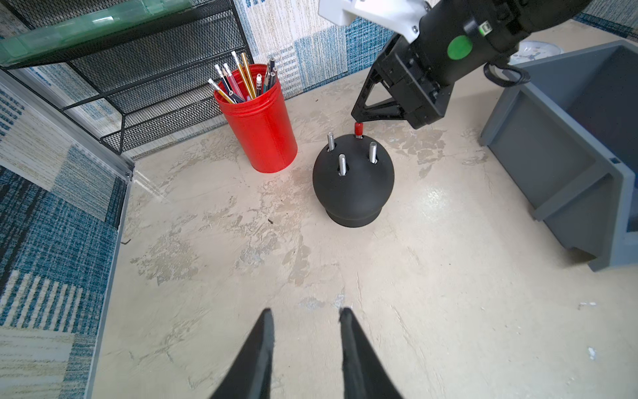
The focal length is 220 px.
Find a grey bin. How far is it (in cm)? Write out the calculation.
Position in the image: (559, 133)
Edge pixels: (559, 55), (559, 241)
Span in pixels = 241 − 55 = 186 px
Real span ≈ 23.7 cm
Distance from the camera = focal length × real span / span in pixels = 220 × 23.7 / 186 = 28.0 cm
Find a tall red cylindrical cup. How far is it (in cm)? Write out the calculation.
Position in the image: (258, 118)
Edge pixels: (235, 134), (289, 119)
Span in pixels = √((289 − 235)² + (134 − 119)²) = 56 px
Real span ≈ 9.7 cm
Distance from the camera = focal length × real span / span in pixels = 220 × 9.7 / 56 = 38.1 cm
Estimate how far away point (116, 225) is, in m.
0.511
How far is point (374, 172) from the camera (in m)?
0.276
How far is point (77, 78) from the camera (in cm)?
42.9
